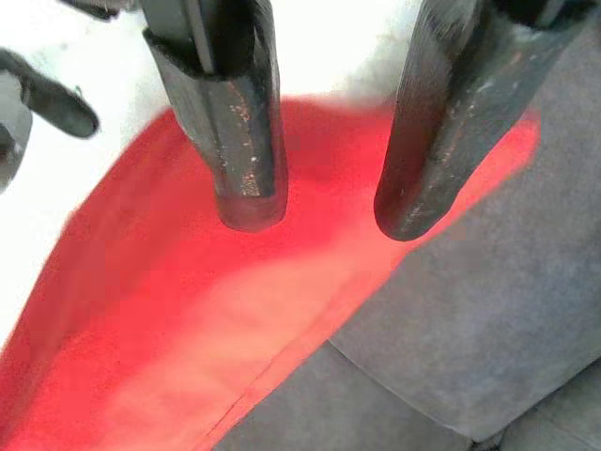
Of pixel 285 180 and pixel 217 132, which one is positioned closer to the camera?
pixel 217 132

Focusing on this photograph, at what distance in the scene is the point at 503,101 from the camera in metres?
0.055

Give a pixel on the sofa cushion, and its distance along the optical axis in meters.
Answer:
(488, 311), 0.490 meters

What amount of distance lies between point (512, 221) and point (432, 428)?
39.3 centimetres

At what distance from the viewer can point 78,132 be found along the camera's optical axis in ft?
1.848

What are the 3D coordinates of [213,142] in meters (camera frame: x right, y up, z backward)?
(-0.015, 0.015, -0.062)

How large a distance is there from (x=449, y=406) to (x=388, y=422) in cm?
10.4

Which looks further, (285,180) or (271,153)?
(285,180)

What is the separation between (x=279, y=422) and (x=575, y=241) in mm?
469

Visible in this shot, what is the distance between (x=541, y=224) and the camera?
1.471ft

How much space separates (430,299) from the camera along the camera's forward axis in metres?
0.476

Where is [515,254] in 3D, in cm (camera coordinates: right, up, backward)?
(26.5, -2.9, -45.9)

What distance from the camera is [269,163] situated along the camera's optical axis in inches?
2.80

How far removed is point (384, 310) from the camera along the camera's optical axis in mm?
484

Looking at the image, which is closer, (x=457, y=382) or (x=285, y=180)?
(x=285, y=180)

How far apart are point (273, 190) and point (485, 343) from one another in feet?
1.770

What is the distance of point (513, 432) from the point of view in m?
0.679

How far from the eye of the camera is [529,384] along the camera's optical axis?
60.8cm
